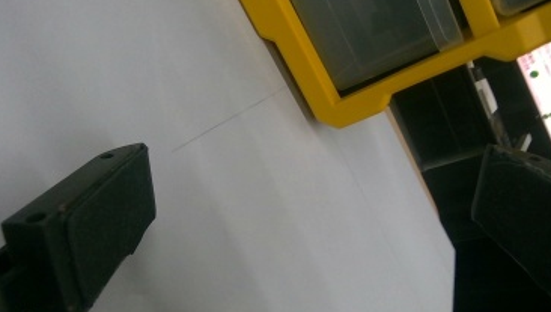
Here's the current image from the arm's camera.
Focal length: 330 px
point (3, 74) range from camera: 10.0 centimetres
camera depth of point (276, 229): 17.0 centimetres
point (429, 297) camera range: 29.9 centimetres
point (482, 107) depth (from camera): 102.9 centimetres
